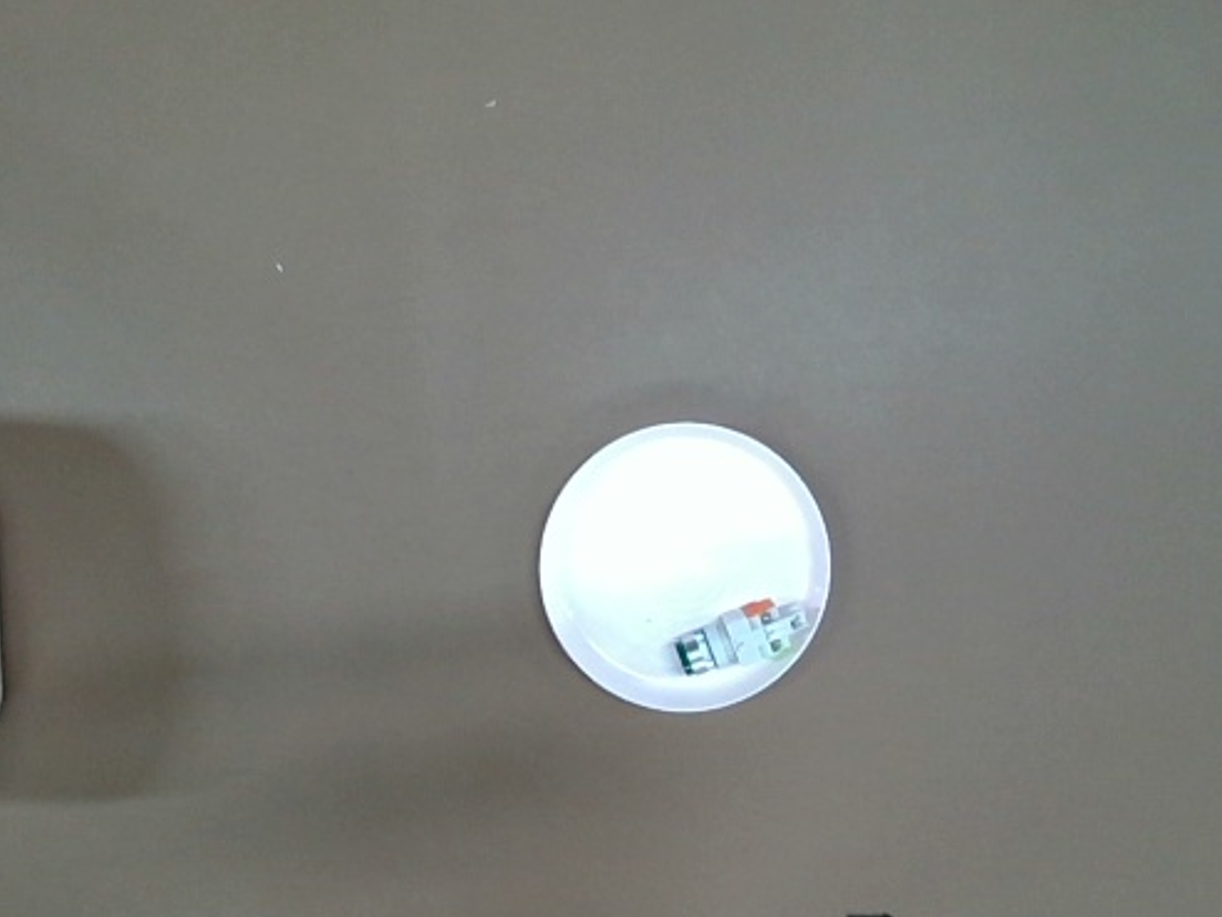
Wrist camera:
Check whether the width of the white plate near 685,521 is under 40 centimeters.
Yes
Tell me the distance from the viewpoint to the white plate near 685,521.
Depth: 24.4 inches.
